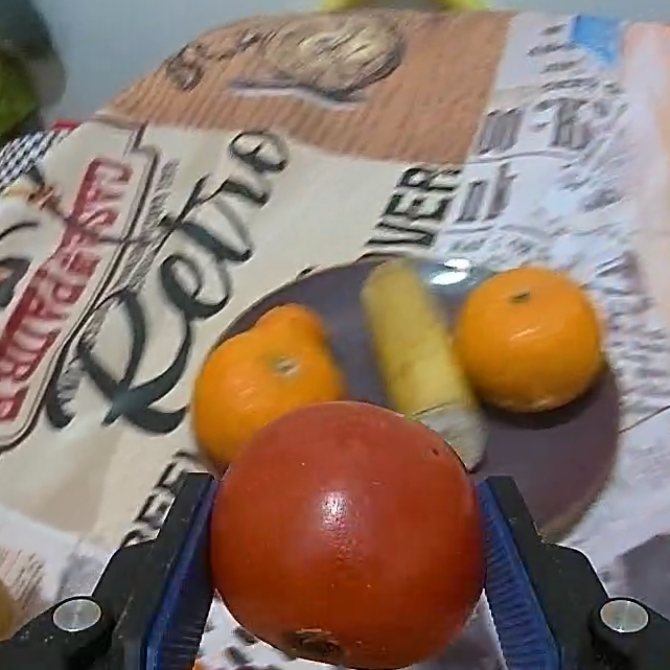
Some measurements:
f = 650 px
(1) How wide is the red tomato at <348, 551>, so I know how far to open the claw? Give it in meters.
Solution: 0.045
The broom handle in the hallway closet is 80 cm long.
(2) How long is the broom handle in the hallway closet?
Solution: 80 cm
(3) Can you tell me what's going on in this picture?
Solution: A gripper holds a red tomato above a dark round plate with two orange fruits and a pale yellow cylindrical item, all on a cloth printed with vintage-style lettering.
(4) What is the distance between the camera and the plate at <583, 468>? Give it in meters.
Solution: 0.246
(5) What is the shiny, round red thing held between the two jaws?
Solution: It looks like a tomato.
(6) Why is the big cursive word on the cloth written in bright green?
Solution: It isn't green; the lettering is dark, nearly black.
